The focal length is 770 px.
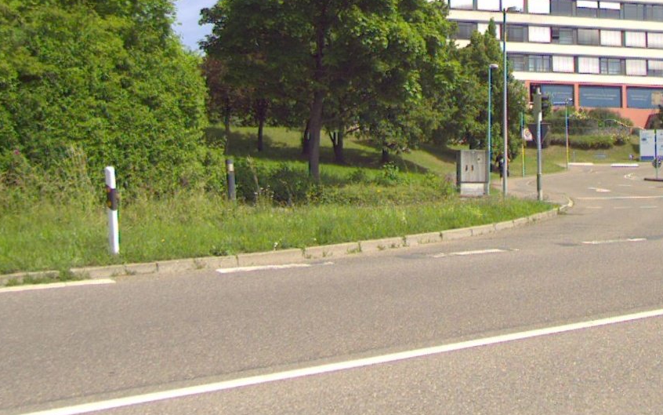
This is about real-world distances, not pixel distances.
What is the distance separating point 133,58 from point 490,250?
9.65m

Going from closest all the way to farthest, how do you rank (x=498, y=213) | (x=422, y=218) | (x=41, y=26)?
1. (x=422, y=218)
2. (x=498, y=213)
3. (x=41, y=26)

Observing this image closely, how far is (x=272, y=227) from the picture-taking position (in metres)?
10.2

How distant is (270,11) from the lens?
1919cm

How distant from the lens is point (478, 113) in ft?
206

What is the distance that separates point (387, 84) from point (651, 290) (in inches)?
576

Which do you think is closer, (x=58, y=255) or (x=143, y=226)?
(x=58, y=255)

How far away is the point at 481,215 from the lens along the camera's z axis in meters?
13.9

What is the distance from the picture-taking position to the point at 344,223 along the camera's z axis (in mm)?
11069

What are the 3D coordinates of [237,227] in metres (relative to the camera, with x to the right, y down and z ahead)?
(-1.25, 0.24, 10.36)

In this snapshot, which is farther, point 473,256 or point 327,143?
point 327,143

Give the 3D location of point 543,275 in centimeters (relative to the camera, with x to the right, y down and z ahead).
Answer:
(222, 68, 814)

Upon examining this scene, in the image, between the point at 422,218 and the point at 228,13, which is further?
the point at 228,13

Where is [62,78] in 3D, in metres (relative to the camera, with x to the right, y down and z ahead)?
(-5.41, -2.50, 15.37)

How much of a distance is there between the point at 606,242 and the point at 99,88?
10391 millimetres

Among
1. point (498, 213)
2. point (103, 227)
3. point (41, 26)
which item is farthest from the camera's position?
point (41, 26)

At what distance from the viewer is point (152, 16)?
17070 millimetres

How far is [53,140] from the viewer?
15141 mm

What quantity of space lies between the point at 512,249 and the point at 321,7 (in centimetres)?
1284

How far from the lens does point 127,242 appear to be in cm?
907

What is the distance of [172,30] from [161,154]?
303 centimetres

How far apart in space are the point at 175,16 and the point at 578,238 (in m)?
11.5

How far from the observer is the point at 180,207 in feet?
38.2
